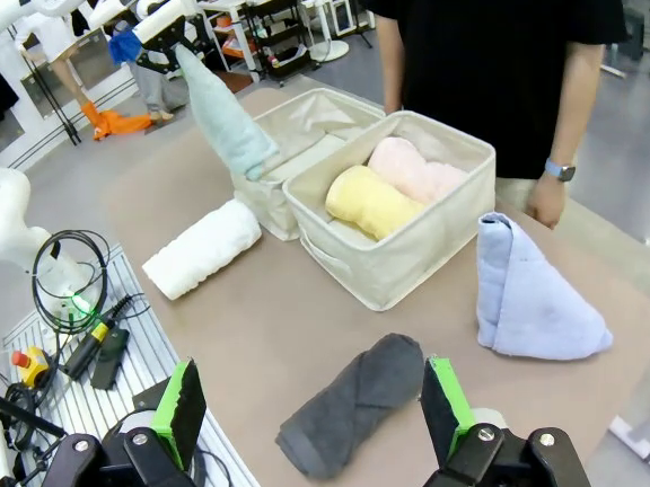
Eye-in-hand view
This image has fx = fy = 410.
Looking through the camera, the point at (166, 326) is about 0.67 metres away.
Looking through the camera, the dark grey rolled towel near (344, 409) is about 0.44 metres away.
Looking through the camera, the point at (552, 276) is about 0.44 metres away.
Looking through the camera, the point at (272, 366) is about 0.58 metres away.
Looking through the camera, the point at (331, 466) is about 0.42 metres away.
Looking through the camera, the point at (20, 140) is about 3.39 metres away.
